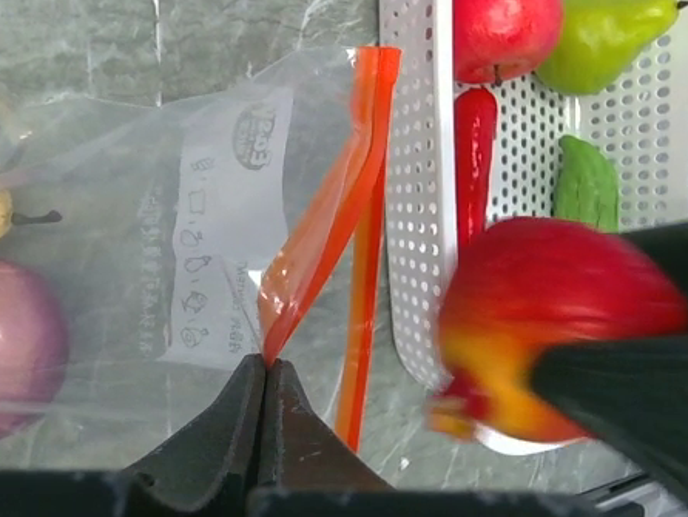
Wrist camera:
3D distance between the spot at (506, 161) and the spot at (593, 153) (centimetres): 6.4
the spot at (182, 14) z-depth (centimetres): 32.7
camera-nearest of the spot at (670, 104) and the spot at (36, 23): spot at (36, 23)
direct distance the spot at (182, 14)–the spot at (36, 23) (centimetres): 7.6
z offset the spot at (506, 161) from the spot at (323, 499) (centimetres): 43.3
